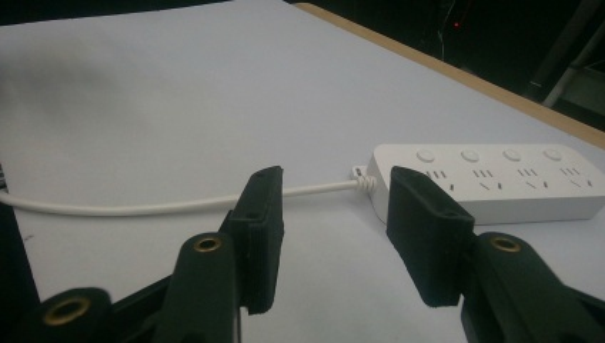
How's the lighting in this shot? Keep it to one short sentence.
The lighting is dim, with a dark background behind the table.
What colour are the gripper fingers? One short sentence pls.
The gripper fingers are black.
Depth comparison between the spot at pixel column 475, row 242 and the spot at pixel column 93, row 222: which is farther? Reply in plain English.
It would be the spot at pixel column 93, row 222.
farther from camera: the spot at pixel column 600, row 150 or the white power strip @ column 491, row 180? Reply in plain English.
The spot at pixel column 600, row 150 is further.
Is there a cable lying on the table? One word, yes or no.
Yes
